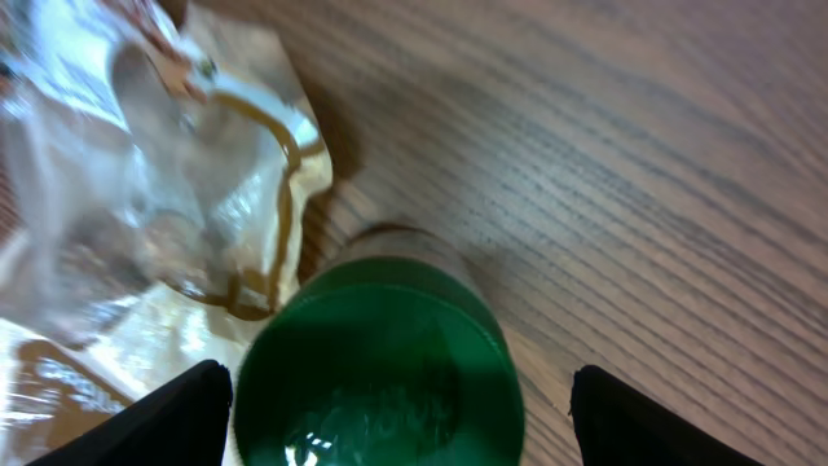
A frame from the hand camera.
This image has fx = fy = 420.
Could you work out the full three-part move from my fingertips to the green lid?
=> left 0.6 centimetres, up 0.7 centimetres, back 0.5 centimetres
